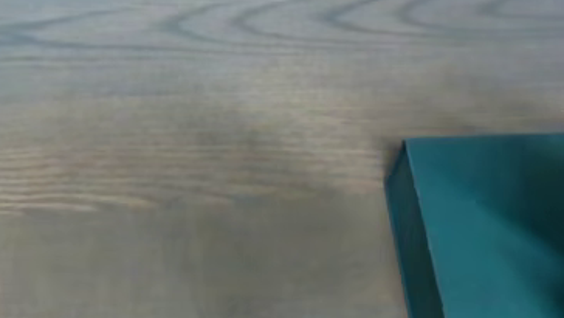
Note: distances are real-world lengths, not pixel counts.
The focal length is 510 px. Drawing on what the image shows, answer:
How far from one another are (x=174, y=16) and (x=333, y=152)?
277 mm

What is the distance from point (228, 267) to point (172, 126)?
174 mm

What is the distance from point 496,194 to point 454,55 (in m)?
0.248

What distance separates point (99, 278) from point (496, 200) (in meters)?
0.350

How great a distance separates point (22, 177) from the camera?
0.504 m

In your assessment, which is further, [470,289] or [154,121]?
[154,121]

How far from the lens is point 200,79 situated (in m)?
0.583

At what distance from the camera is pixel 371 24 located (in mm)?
638

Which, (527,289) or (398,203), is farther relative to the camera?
(398,203)

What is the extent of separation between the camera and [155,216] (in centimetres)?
48.8

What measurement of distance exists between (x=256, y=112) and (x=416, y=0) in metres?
0.265

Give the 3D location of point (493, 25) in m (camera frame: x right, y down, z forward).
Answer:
(0.254, -0.160, 0.643)

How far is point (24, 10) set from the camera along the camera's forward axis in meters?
0.636

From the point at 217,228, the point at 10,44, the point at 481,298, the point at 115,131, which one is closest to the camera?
the point at 481,298

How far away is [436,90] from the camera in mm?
585

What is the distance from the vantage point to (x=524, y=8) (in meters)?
0.659

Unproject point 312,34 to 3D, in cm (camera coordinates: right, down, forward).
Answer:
(3.5, -15.0, 62.6)

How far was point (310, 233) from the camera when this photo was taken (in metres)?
0.486

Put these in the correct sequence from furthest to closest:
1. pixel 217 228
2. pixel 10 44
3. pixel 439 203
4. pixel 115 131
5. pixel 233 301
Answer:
pixel 10 44
pixel 115 131
pixel 217 228
pixel 233 301
pixel 439 203

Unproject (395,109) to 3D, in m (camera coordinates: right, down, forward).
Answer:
(0.123, -0.053, 0.569)

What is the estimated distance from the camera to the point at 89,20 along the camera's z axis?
629 mm

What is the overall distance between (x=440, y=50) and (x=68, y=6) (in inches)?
18.50

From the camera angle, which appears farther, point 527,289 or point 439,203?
point 439,203
